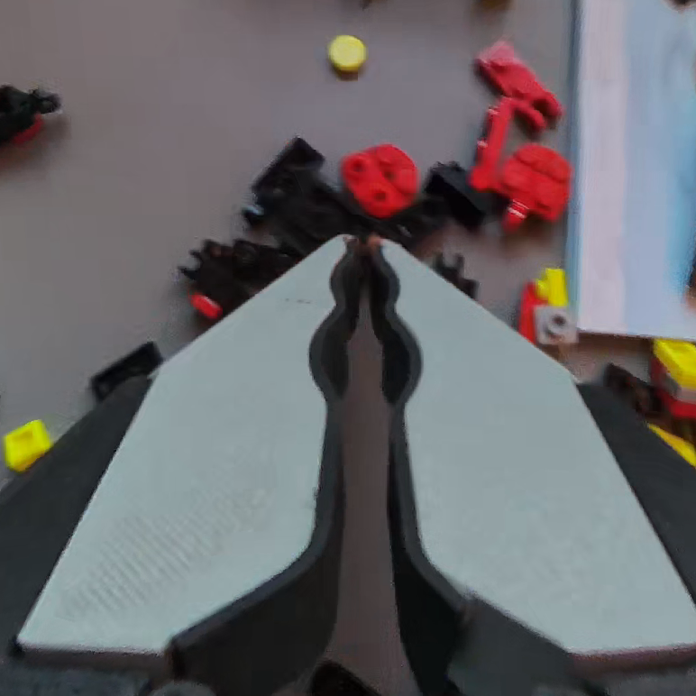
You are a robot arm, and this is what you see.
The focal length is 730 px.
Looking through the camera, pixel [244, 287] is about 6.4 in away.
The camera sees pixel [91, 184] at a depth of 6.6 in.
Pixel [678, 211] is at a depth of 6.3 in.
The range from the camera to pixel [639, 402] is 6.1 in.
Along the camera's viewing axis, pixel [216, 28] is 6.7 in out.
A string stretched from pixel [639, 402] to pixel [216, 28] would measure 5.1 in.
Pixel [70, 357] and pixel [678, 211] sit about 5.5 in from each other.
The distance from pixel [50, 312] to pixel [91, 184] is 1.2 in.
